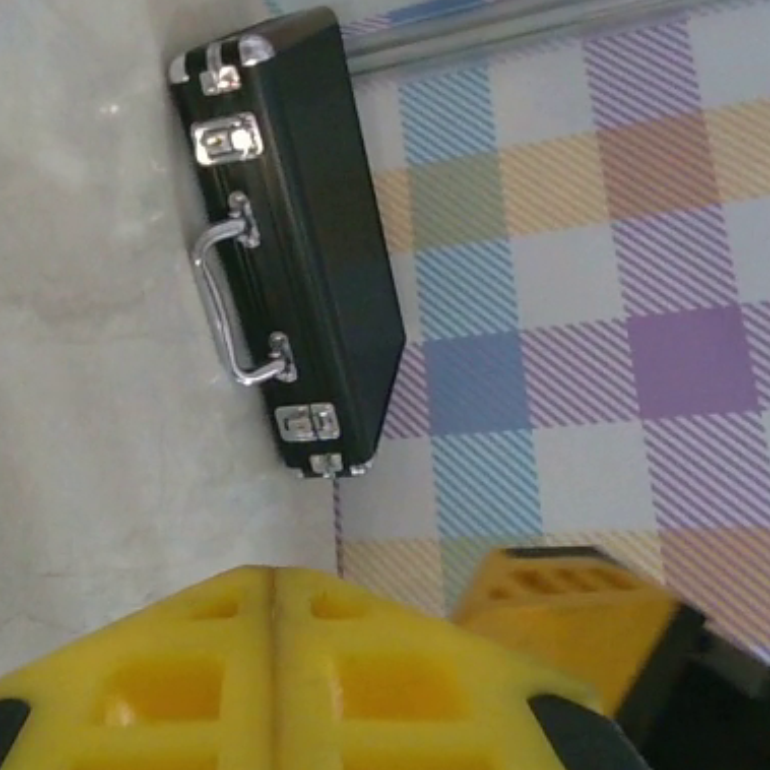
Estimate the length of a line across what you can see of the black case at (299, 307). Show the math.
Actual span ≈ 29.7 cm
Edge pixels: (241, 32), (336, 479)
Span in pixels = √((336 - 241)² + (479 - 32)²) = 457 px
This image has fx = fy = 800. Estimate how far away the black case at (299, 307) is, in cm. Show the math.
Depth = focal length × actual span / span in pixels = 800 × 29.7 / 457 = 52.0 cm
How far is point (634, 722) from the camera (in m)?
0.172
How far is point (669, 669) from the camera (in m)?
0.176
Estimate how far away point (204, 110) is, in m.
0.465
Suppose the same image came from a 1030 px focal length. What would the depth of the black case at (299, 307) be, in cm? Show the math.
Depth = focal length × actual span / span in pixels = 1030 × 29.7 / 457 = 66.9 cm
